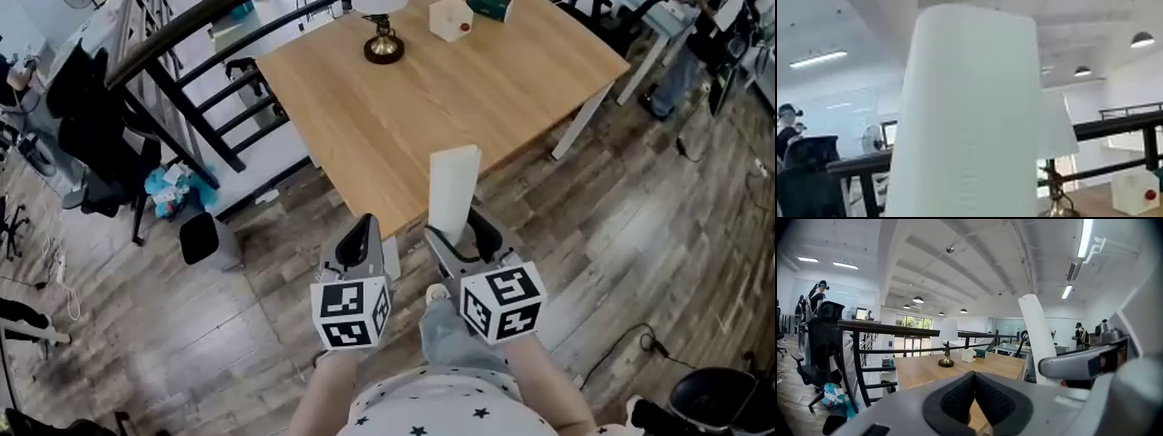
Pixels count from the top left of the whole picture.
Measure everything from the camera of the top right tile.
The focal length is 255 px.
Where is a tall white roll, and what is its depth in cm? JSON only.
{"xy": [962, 199], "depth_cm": 8.7}
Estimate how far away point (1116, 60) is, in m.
5.518
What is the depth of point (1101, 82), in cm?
645.8
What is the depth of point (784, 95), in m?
5.673
